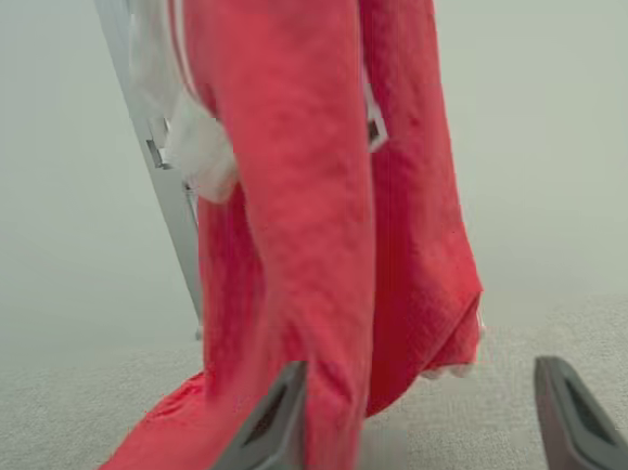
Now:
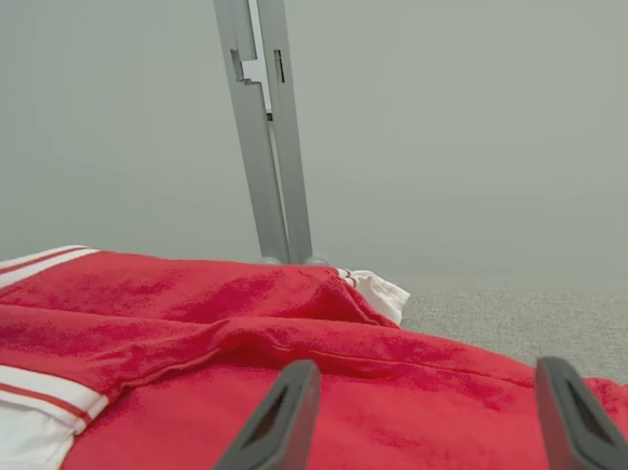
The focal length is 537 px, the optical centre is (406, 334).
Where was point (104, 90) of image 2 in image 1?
[29, 188]
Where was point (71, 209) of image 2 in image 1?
[6, 302]
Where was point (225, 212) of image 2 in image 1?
[158, 287]
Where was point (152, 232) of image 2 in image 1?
[89, 314]
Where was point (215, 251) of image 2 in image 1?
[153, 325]
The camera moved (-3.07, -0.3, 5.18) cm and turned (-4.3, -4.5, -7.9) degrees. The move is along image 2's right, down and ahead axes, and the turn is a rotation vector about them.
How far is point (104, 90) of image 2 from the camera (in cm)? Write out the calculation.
In image 1: (29, 188)
Lens distortion: too large to triangulate
Depth by eye: about 65.3 cm
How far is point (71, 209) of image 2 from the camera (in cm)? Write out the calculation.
In image 1: (6, 302)
Lens distortion: too large to triangulate
Depth by eye: about 74.1 cm
